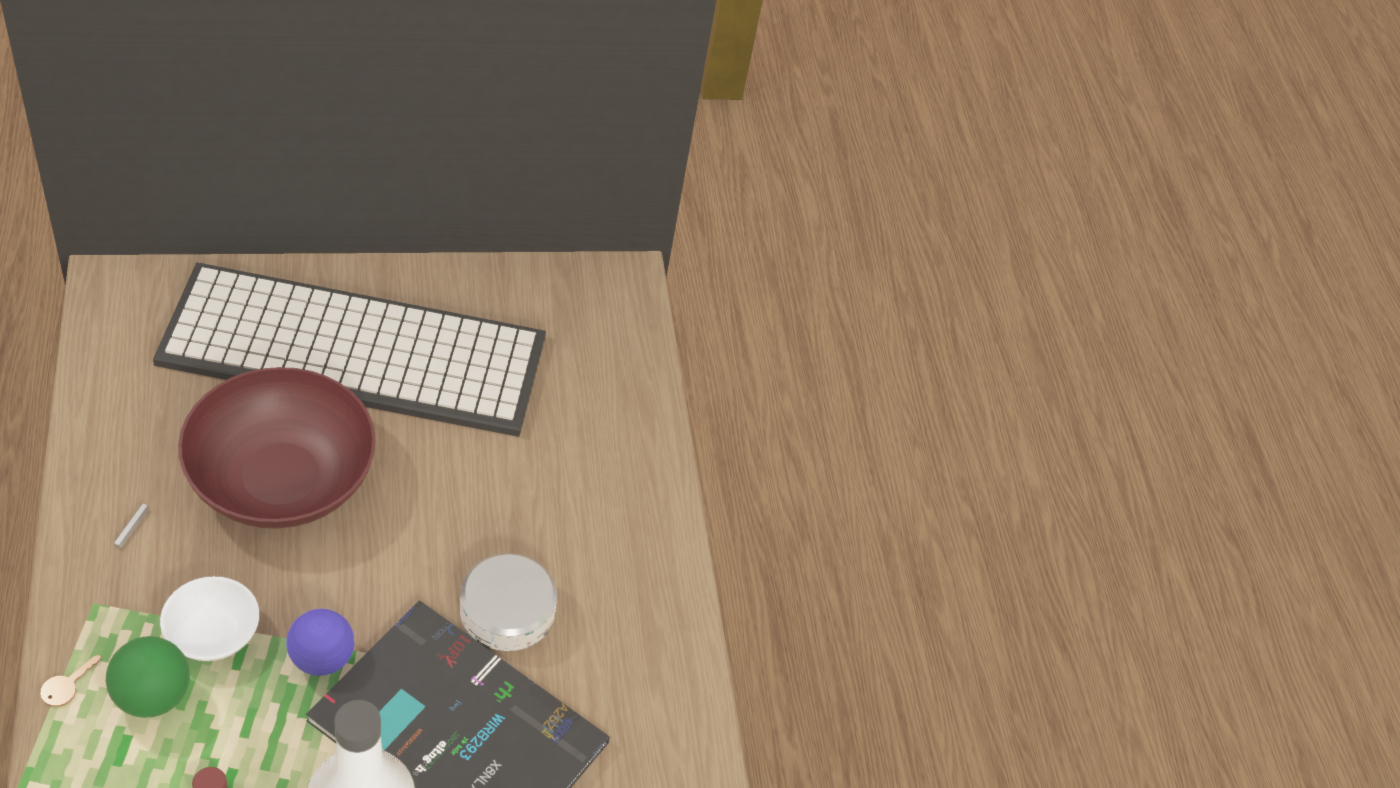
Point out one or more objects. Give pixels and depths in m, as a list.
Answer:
- keyboard [356, 346]: 1.683 m
- bowl [210, 618]: 1.492 m

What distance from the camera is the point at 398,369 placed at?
5.487 feet

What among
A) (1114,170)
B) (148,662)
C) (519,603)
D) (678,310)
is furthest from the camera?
(1114,170)

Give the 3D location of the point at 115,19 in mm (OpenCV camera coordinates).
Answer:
(-512, -328, 1506)

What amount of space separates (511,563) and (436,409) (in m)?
0.201

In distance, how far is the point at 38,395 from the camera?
2.485m

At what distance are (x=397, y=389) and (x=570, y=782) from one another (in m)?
0.438

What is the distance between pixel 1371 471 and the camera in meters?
2.743

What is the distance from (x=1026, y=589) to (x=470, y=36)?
1.314m

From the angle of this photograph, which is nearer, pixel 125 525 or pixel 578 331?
pixel 125 525

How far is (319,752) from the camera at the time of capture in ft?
4.705

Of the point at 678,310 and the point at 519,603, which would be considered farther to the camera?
the point at 678,310

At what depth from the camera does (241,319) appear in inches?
66.46

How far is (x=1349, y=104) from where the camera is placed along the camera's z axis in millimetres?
3315

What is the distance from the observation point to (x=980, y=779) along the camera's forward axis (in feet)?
7.577

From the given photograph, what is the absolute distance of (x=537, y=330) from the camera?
1.731m

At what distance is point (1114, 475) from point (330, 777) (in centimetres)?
174.1

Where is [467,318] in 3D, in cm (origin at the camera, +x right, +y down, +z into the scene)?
(-23.4, -7.6, 172.8)
